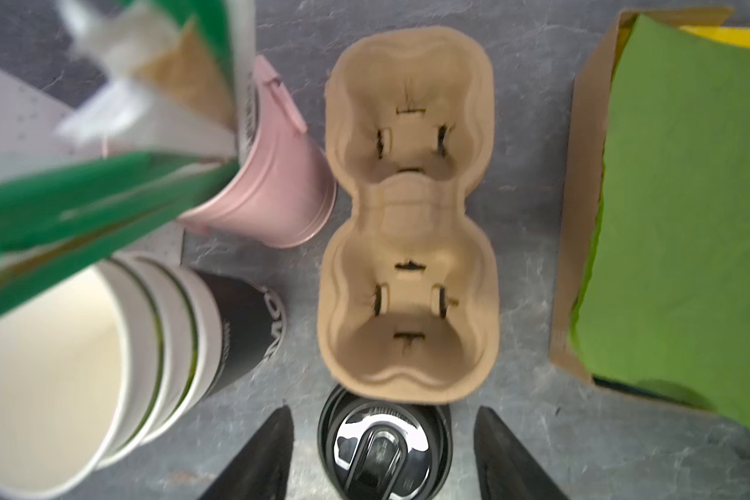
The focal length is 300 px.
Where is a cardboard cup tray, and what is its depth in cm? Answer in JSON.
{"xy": [408, 226], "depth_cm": 18.6}
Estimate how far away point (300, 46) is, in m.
0.281
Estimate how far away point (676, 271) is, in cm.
16.4
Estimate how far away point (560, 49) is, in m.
0.239
